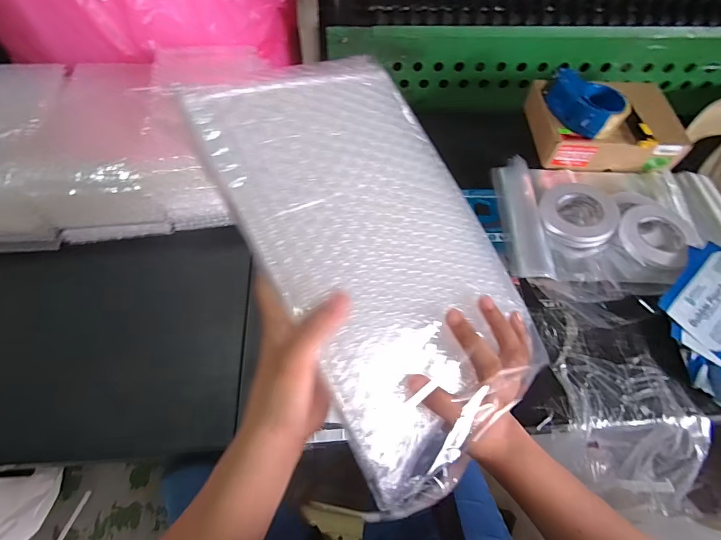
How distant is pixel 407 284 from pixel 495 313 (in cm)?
7.3

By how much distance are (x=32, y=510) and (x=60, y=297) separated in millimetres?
730

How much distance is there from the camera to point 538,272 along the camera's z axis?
65.8 cm

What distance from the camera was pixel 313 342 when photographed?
23.5 centimetres

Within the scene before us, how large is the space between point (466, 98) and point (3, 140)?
95.2cm

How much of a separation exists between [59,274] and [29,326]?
10.7 centimetres

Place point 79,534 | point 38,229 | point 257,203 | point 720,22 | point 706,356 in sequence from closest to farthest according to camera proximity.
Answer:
1. point 257,203
2. point 706,356
3. point 38,229
4. point 720,22
5. point 79,534

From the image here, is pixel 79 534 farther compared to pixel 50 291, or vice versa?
pixel 79 534

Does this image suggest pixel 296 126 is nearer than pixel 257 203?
No

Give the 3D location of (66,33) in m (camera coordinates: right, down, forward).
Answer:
(-0.534, -0.429, 0.685)

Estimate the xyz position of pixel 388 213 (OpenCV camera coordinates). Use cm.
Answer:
(2.1, -4.3, 28.8)

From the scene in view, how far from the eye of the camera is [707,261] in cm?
65.7

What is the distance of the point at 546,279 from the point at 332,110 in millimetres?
527

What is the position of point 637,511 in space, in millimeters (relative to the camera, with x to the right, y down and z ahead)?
(466, 406, 648)

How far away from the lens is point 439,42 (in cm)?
88.9

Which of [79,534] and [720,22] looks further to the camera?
[79,534]

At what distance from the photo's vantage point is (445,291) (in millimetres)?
295

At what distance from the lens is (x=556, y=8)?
2.752ft

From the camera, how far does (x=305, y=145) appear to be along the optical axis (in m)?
0.275

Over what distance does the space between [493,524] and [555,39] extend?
0.972 m

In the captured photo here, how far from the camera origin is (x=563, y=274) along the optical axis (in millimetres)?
677

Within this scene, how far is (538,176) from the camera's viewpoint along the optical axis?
775 millimetres

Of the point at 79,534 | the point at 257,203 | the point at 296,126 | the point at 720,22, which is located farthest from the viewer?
the point at 79,534
